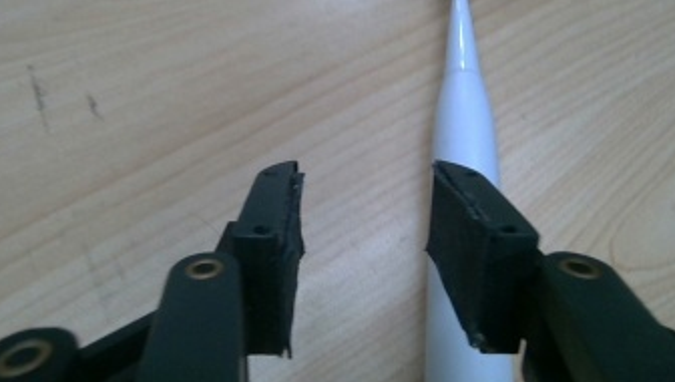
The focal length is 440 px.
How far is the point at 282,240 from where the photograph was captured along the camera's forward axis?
0.07 m

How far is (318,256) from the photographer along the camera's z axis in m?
0.16

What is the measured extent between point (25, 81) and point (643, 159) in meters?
0.27

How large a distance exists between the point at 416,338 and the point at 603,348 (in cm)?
10.0

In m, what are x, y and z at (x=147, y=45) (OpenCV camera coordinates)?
(-0.092, -0.071, 0.205)

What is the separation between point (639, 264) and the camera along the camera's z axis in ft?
0.54

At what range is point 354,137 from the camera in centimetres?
18.5

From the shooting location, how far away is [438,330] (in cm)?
12.9

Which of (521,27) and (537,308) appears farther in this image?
(521,27)

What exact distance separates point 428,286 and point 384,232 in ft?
0.08

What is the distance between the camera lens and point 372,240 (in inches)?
6.52

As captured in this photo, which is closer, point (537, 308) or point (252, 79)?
point (537, 308)

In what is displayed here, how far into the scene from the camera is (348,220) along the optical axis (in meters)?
0.17

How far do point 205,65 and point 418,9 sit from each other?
110mm

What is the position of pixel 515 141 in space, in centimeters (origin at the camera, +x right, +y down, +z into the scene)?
(7.5, -2.1, 18.6)

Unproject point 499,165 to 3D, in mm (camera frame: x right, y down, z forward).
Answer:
(66, -10, 180)

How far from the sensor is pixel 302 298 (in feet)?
0.51

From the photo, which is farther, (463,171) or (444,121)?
(444,121)

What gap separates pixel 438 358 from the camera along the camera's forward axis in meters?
0.12

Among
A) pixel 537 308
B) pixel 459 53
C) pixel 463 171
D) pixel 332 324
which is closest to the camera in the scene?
pixel 537 308

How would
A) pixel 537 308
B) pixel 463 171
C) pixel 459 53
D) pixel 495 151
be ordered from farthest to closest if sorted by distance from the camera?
pixel 459 53 > pixel 495 151 > pixel 463 171 > pixel 537 308

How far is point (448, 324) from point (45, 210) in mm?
155

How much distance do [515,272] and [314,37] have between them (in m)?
0.17
